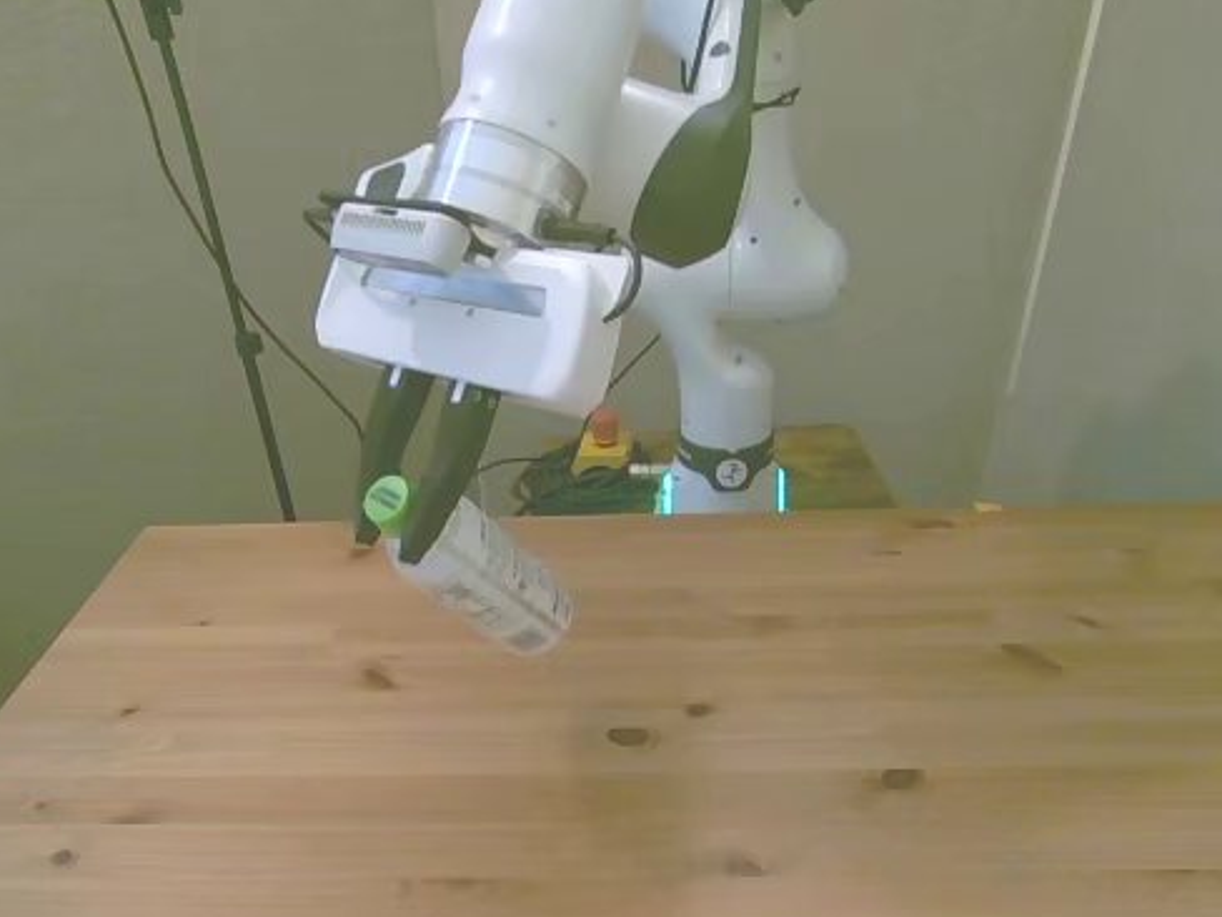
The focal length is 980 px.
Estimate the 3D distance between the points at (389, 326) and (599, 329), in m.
0.132
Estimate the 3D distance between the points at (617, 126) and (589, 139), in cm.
6.2
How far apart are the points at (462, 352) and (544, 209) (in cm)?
8.5
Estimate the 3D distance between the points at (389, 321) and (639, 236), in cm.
17.0
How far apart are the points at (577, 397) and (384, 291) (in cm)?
14.6
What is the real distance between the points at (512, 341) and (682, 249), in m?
0.169
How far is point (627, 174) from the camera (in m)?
0.579
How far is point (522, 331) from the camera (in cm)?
49.2
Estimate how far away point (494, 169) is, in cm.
49.4
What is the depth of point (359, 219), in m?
0.560
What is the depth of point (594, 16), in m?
0.496
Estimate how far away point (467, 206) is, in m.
0.497
